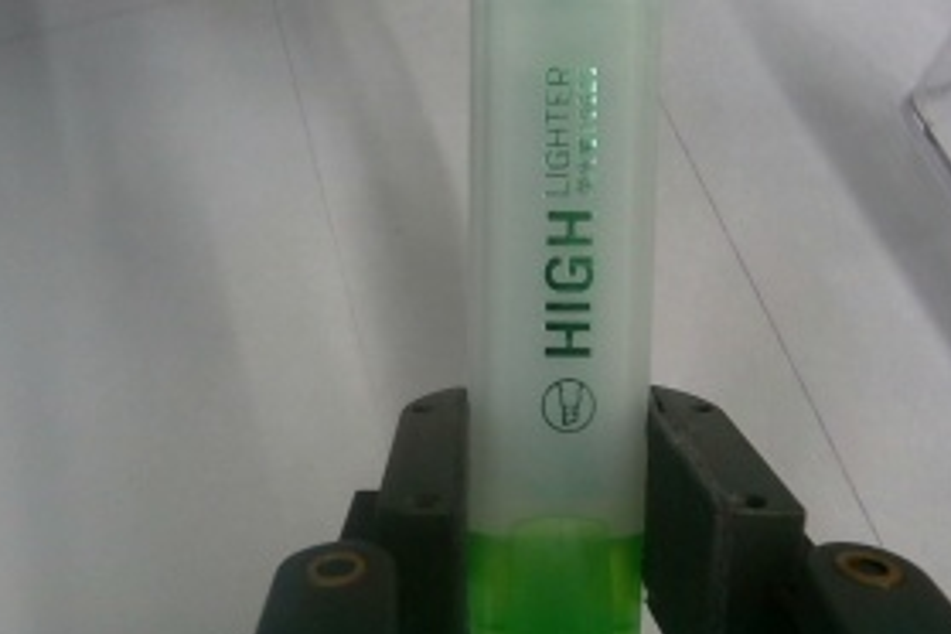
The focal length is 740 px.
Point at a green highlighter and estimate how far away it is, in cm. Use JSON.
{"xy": [564, 52], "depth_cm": 8.0}
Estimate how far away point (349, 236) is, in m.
0.18
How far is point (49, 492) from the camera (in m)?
0.16
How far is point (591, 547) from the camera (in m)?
0.08
